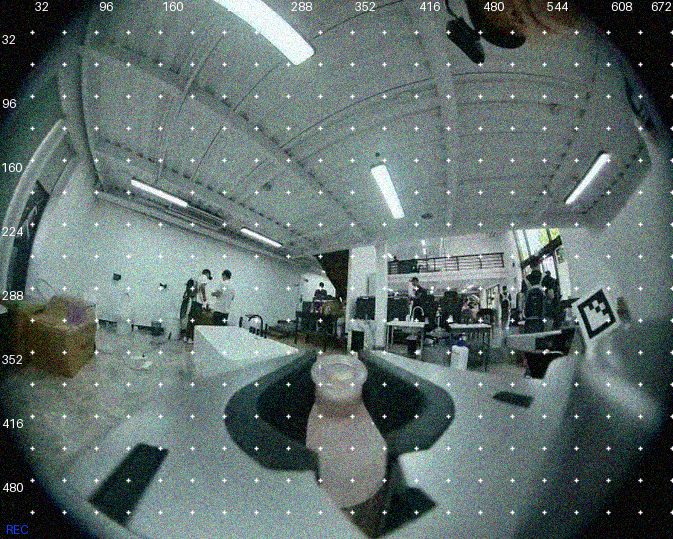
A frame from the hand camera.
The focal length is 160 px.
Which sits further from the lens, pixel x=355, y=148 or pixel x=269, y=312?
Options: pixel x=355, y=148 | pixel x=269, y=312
pixel x=269, y=312
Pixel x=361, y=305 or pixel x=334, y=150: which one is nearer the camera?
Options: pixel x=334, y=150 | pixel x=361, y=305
pixel x=334, y=150
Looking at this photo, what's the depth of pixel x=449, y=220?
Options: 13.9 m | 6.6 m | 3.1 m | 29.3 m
3.1 m
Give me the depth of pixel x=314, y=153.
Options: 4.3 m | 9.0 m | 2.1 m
2.1 m
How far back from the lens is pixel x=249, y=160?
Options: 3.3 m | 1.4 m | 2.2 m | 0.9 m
2.2 m
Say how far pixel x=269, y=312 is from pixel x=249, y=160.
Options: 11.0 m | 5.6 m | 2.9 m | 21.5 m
5.6 m
